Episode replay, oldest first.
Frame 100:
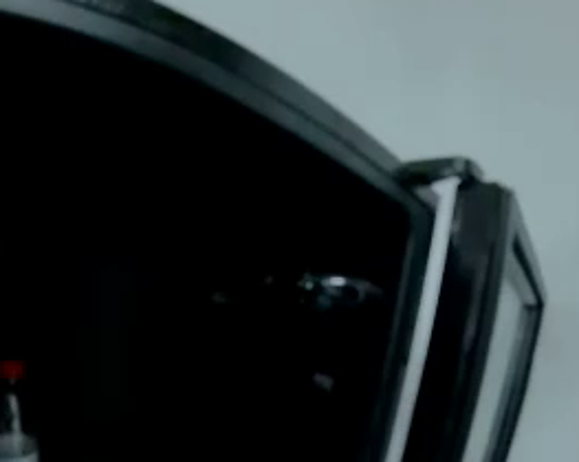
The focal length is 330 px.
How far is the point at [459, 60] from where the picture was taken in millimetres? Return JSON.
{"value_mm": 760}

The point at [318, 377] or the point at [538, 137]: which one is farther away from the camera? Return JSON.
{"value": "point at [538, 137]"}

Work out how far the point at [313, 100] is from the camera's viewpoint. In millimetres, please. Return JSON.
{"value_mm": 197}

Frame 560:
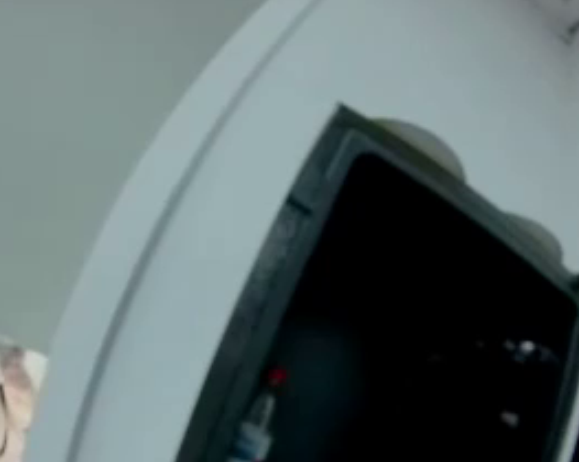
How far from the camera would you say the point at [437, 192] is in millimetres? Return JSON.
{"value_mm": 294}

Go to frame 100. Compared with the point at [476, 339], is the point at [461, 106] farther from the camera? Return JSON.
{"value": true}

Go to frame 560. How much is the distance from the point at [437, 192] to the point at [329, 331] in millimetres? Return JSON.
{"value_mm": 312}

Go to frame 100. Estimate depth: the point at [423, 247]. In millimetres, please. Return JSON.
{"value_mm": 250}

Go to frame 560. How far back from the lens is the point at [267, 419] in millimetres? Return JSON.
{"value_mm": 420}

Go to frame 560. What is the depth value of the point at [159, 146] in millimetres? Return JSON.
{"value_mm": 677}

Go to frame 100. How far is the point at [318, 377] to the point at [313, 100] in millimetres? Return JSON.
{"value_mm": 212}

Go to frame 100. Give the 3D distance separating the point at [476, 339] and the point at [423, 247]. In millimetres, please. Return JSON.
{"value_mm": 83}

